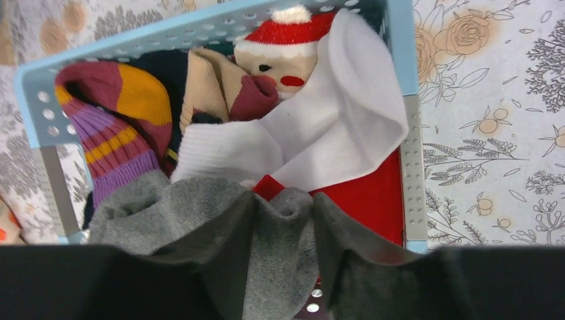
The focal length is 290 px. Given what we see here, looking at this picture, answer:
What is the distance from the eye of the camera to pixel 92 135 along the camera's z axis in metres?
0.24

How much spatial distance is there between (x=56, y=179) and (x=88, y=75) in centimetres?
10.0

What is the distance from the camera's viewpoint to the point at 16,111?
35.8 cm

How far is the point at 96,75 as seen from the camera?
21.6 centimetres

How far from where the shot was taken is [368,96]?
135 mm

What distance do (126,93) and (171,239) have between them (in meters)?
0.13

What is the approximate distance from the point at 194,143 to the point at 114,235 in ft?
0.24

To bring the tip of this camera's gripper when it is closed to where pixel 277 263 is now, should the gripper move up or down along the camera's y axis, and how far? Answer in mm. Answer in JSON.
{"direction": "down", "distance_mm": 30}

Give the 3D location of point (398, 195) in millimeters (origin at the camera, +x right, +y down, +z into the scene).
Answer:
(65, 19, 166)

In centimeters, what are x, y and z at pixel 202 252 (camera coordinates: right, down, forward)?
(-2.1, 2.2, 7.3)

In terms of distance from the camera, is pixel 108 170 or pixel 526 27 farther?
pixel 108 170

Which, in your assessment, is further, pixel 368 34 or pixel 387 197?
pixel 387 197

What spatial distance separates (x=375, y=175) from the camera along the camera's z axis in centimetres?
17.2

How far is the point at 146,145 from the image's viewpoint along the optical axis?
0.784 feet

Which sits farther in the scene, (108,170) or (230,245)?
(108,170)

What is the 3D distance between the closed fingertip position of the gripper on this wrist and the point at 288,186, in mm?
24

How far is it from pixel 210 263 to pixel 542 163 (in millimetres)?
244

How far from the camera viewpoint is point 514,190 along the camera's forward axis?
8.32 inches

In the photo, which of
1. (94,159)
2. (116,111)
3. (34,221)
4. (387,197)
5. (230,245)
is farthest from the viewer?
(34,221)

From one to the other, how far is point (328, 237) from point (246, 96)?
0.390ft

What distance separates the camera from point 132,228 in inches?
6.73

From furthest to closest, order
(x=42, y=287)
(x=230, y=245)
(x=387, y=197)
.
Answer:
(x=387, y=197)
(x=230, y=245)
(x=42, y=287)

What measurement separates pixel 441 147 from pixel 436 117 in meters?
0.02

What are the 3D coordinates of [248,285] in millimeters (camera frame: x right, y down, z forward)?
(-18, 61, 143)

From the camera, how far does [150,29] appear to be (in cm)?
18.2

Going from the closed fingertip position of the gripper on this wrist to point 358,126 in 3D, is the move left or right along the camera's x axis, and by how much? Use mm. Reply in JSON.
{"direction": "right", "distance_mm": 43}

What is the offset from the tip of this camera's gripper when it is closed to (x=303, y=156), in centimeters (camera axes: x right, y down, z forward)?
(1.2, -2.3, 2.8)
